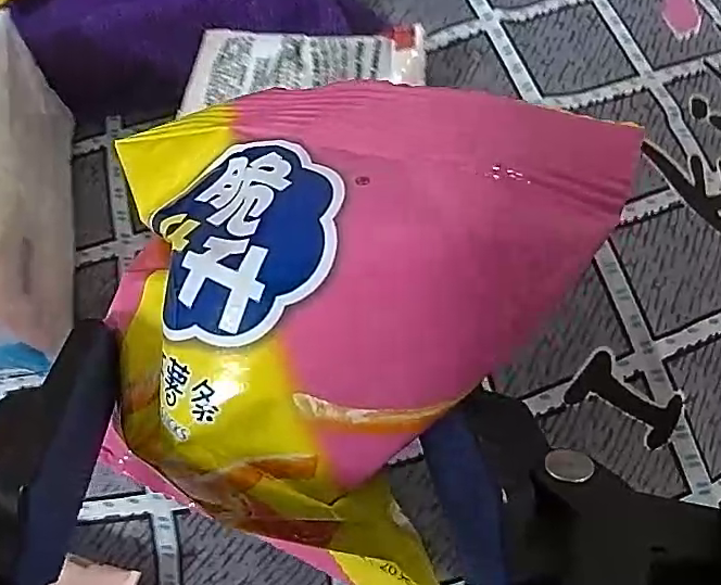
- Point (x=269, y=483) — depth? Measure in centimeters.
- about 10.1cm
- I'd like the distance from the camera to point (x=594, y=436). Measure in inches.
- about 6.1in
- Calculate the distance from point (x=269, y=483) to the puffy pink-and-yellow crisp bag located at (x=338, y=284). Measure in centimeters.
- about 3.4cm
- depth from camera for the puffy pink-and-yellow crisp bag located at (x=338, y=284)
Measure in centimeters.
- about 9.1cm
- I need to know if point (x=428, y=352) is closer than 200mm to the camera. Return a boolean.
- true
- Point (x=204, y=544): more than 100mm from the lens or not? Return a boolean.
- true
